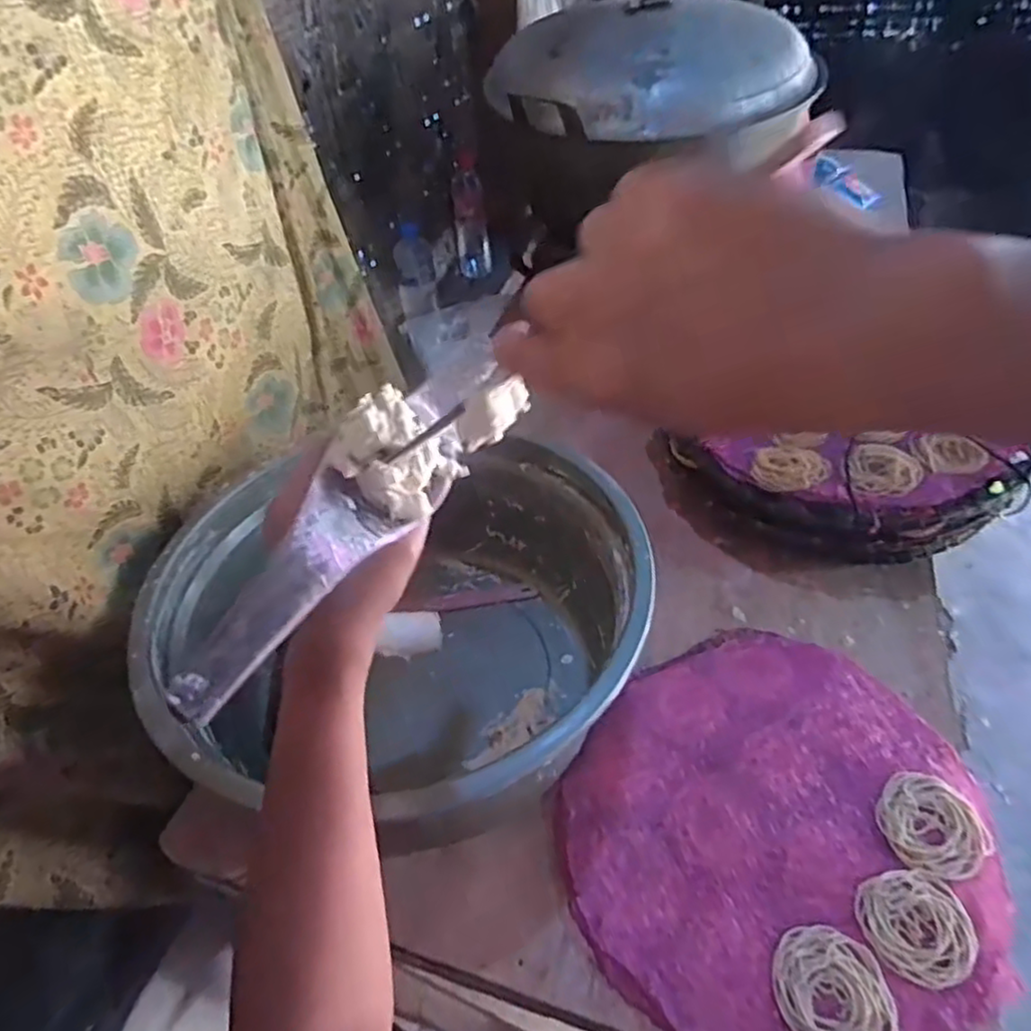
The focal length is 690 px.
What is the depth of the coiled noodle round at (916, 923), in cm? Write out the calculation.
Edge pixels: (860, 927), (974, 927)
Actual size ≈ 8.3 cm
Apparent size = 974 - 860 = 114 px
Distance = focal length × actual size / apparent size = 690 × 8.3 / 114 = 50.2 cm
